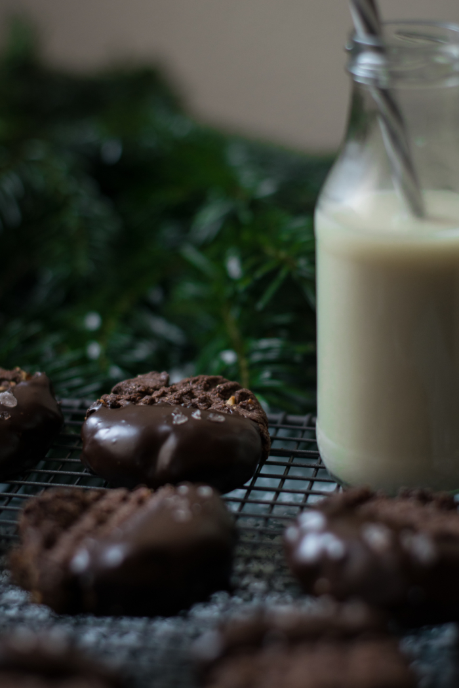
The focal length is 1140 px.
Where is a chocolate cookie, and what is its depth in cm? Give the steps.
Pixel: (124, 550)
Edges: (10, 558), (233, 544)
Apparent span = sqrt((233 - 10)**2 + (558 - 544)**2) = 223 px
Real span ~ 6.2 cm
Distance = focal length * real span / apparent span = 1140 * 6.2 / 223 = 31.7 cm
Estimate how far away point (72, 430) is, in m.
0.43
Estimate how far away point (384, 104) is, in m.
0.35
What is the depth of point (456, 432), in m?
0.38
